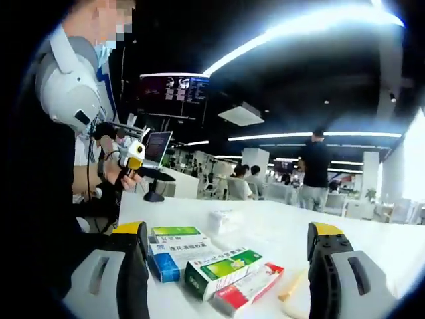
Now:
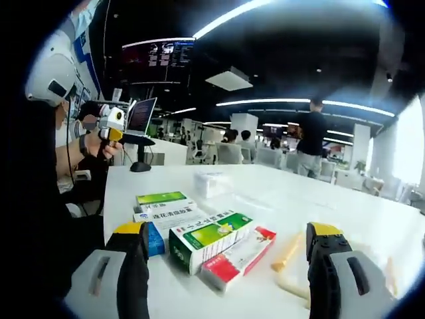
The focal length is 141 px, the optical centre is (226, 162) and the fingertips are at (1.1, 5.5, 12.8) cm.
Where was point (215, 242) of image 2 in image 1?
[229, 274]
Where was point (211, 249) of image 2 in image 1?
[224, 280]
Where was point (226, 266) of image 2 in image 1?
[237, 295]
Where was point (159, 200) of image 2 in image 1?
[174, 233]
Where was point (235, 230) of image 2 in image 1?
[247, 265]
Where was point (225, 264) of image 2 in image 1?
[236, 293]
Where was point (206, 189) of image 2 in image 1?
[219, 226]
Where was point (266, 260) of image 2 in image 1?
[274, 291]
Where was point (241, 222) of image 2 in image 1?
[252, 258]
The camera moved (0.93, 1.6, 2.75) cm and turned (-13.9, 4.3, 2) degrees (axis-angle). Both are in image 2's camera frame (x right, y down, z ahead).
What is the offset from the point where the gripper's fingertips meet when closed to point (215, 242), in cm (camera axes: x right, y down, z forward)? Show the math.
Match in image 1: (229, 274)
Lens distortion: too large to triangulate
Depth ≈ 14.9 cm
Right of the camera ≈ -1.3 cm
Down from the camera ≈ 9.6 cm
From the fingertips = (right, down, depth) − fingertips = (-1.3, 9.6, 14.9) − (1.1, 5.5, 12.8) = (-2.4, 4.1, 2.1) cm
Is that point where the fingertips would close? no
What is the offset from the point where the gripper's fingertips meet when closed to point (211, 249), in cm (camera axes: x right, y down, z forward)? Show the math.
Match in image 1: (224, 280)
Lens distortion: too large to triangulate
Depth ≈ 14.6 cm
Right of the camera ≈ -1.8 cm
Down from the camera ≈ 10.6 cm
From the fingertips = (right, down, depth) − fingertips = (-1.8, 10.6, 14.6) − (1.1, 5.5, 12.8) = (-2.9, 5.1, 1.8) cm
Is that point where the fingertips would close? no
